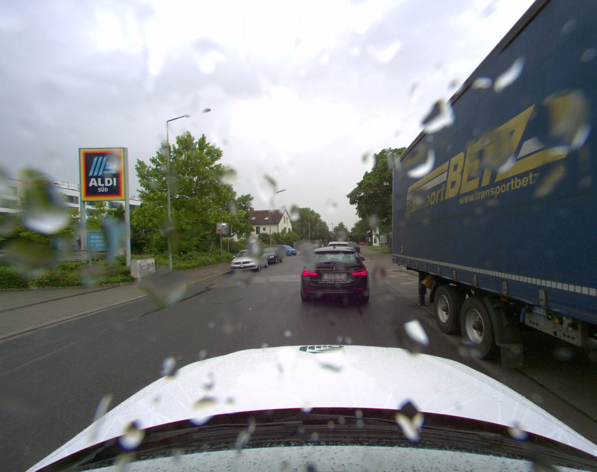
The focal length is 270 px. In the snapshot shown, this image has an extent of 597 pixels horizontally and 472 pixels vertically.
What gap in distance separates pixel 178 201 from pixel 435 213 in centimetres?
2284

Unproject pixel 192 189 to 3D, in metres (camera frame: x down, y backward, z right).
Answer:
(-3.82, -23.44, -8.71)

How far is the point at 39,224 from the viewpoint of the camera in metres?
31.1

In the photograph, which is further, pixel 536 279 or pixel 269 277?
pixel 269 277

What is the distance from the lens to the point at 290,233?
196 ft

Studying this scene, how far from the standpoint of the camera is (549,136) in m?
2.20

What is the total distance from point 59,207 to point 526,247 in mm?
42171

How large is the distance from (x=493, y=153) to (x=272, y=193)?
36274 millimetres

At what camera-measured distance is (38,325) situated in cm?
636

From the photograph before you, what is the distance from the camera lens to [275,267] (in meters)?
18.4

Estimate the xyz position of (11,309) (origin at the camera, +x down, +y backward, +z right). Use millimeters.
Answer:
(1982, -7875, -7686)

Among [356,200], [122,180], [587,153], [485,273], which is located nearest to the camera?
[587,153]

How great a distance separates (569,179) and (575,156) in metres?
0.17

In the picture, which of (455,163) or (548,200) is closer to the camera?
(548,200)

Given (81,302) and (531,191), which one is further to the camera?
(81,302)

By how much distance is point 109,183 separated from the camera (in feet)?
44.5

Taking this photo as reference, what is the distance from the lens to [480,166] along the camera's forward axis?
3209 millimetres

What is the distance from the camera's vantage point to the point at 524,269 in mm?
2441

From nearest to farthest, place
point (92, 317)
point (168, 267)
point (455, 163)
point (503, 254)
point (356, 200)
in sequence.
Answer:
point (503, 254) < point (455, 163) < point (92, 317) < point (168, 267) < point (356, 200)

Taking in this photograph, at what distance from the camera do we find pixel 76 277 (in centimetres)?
1153

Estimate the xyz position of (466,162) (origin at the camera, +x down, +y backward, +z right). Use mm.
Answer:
(-989, -3577, 2304)

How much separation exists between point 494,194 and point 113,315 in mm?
8007

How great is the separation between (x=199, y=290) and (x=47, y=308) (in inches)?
158
